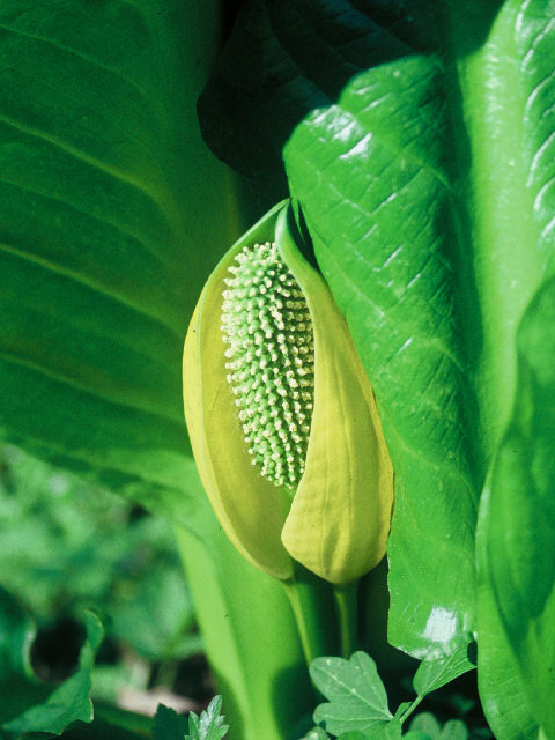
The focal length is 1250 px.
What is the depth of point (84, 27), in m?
0.432
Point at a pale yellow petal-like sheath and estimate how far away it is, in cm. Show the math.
Pixel: (335, 438)
Opposite edges: (242, 237), (332, 581)
Span in the image = √((332 - 242)² + (581 - 237)²) = 356 px
Real span ≈ 12.5 cm
Distance = focal length × real span / span in the image = 1250 × 12.5 / 356 = 43.9 cm
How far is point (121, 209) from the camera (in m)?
0.468
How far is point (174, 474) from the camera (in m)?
0.519
